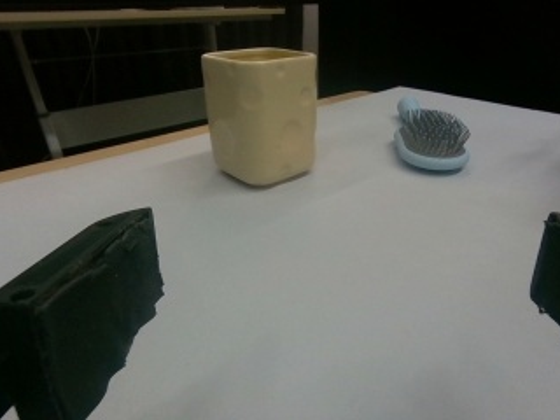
[request] Width of the cup please.
[reply] 99mm.
[request] how far away is the cup from the camera in this shot
[reply] 303mm.
